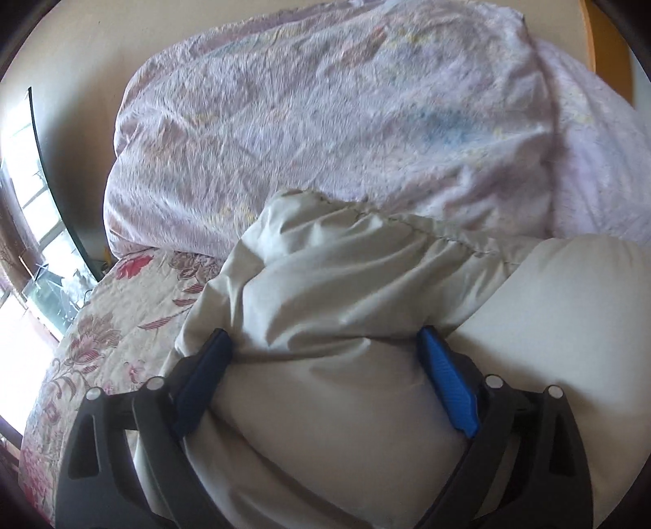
| relative depth the heaped lilac duvet at (326, 122) wrt the surface at (493, 187) (inches) | 1.2 |
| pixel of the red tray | No red tray visible. |
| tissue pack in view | Nope. |
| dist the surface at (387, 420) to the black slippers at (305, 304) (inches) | Can't see any black slippers. |
